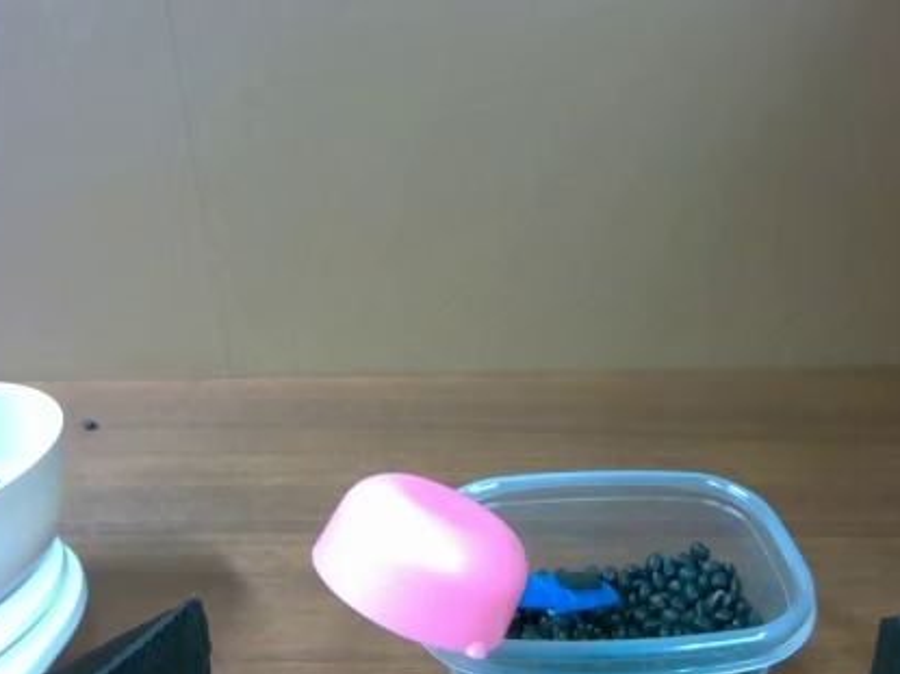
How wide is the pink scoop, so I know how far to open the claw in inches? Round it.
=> 3 inches.
